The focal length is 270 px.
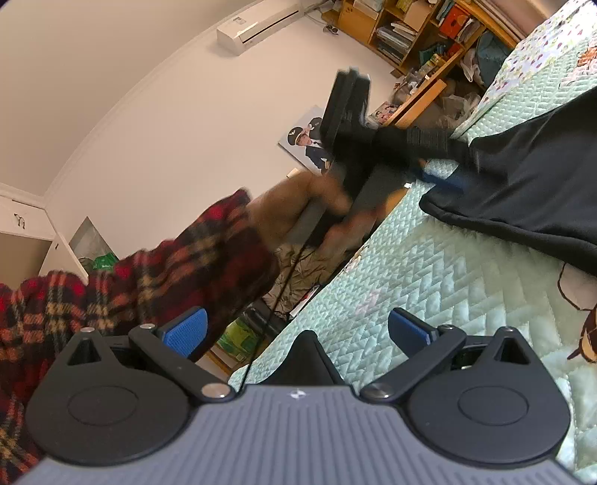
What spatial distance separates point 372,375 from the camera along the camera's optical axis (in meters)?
0.194

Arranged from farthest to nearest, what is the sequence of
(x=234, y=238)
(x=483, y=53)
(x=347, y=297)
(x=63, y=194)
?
1. (x=63, y=194)
2. (x=483, y=53)
3. (x=347, y=297)
4. (x=234, y=238)

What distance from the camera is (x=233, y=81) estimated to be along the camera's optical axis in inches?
71.26

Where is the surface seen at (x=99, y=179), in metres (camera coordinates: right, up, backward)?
(-1.540, 0.501, -1.682)

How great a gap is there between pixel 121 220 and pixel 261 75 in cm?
151.1

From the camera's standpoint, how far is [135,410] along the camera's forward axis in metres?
0.043

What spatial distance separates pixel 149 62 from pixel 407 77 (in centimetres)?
208.1

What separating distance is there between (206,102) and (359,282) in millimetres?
1914

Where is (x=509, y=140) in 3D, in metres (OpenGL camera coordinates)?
(0.279, 0.137, -0.268)

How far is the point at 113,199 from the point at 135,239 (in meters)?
0.374

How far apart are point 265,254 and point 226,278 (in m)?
0.054

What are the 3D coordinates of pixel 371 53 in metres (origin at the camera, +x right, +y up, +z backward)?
(0.650, 1.704, -1.974)

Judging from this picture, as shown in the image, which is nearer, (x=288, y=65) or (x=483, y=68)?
(x=483, y=68)

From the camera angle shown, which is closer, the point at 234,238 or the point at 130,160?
the point at 234,238

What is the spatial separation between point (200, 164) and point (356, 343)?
5.817 feet

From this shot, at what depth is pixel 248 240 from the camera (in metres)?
0.314

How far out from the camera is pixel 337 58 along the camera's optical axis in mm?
1925

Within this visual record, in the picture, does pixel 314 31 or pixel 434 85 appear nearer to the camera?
pixel 434 85

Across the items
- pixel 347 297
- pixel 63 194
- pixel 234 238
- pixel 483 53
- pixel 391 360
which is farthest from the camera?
pixel 63 194

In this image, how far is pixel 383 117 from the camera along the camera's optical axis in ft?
6.092

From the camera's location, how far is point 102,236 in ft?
5.491

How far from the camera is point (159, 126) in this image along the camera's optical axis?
68.46 inches

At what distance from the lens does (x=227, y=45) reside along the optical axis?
1768 mm
